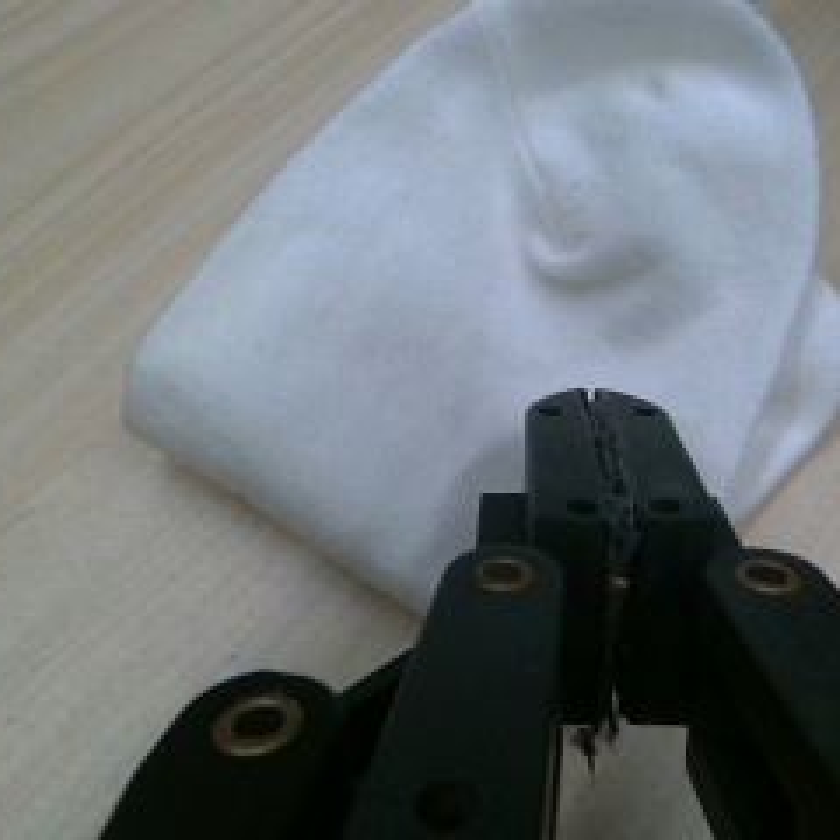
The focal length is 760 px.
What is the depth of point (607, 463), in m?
0.083
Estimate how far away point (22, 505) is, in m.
0.113
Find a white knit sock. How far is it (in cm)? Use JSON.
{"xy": [533, 232], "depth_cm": 10.2}
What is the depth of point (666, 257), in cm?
10.0
